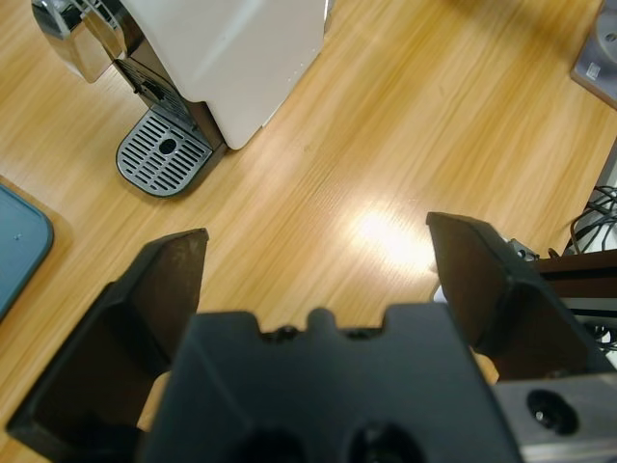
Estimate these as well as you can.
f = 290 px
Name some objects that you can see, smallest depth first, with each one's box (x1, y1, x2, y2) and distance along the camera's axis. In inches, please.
white coffee machine: [32, 0, 334, 197]; 8.5 in
blue tray: [0, 185, 53, 319]; 11.9 in
gray metal device: [31, 0, 228, 197]; 12.0 in
gray metal device: [571, 0, 617, 109]; 14.6 in

